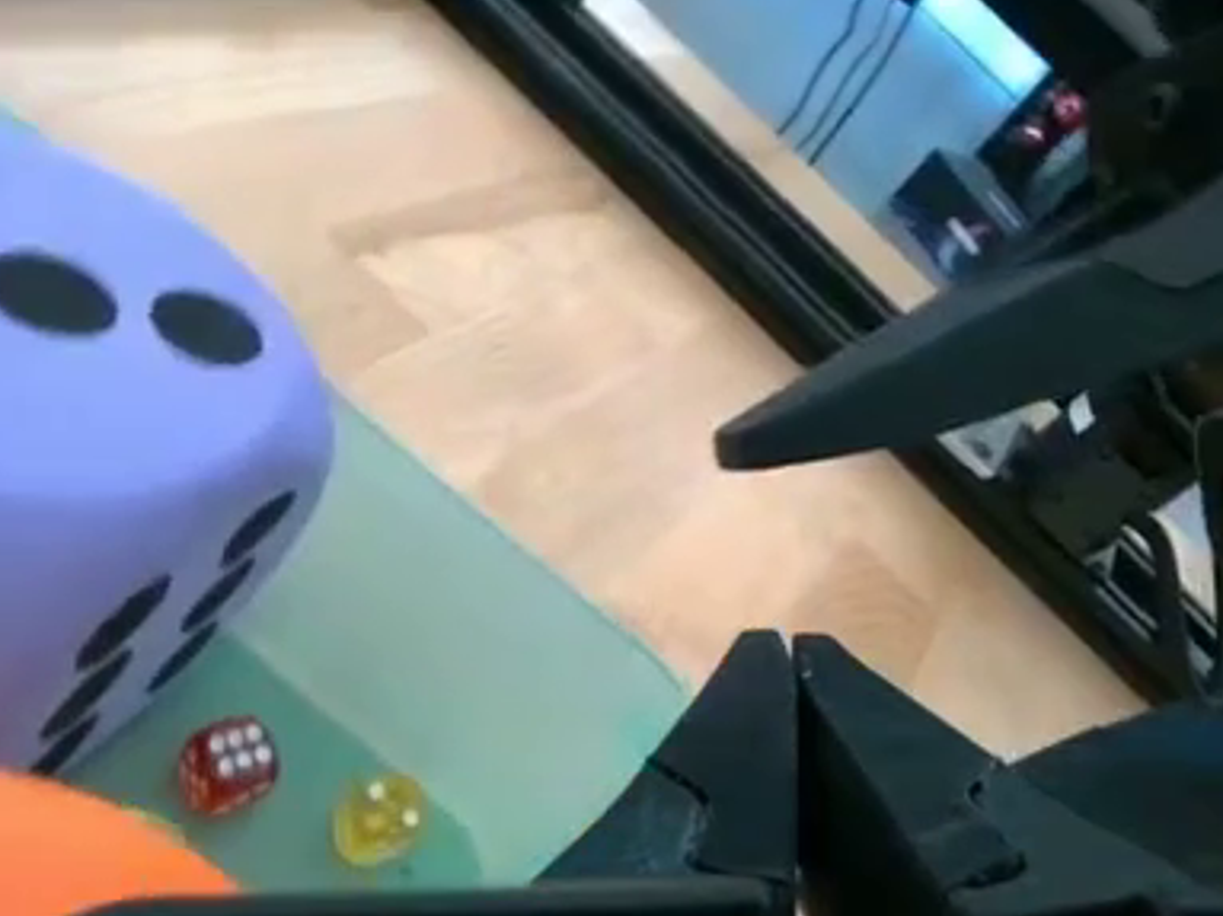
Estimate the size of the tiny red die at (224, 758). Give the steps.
Physical size ≈ 1.7 cm
Endpoints: (212, 722), (240, 807)
Apparent size = √((240 − 212)² + (807 − 722)²) = 89 px
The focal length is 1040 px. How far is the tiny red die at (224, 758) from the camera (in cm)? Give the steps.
Distance from the camera = focal length × physical size / apparent size = 1040 × 1.7 / 89 = 19.9 cm
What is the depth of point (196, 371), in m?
0.151
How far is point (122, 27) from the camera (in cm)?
31.7
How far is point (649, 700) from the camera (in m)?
0.194
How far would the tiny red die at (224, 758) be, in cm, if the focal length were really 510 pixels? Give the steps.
Distance from the camera = focal length × physical size / apparent size = 510 × 1.7 / 89 = 9.7 cm
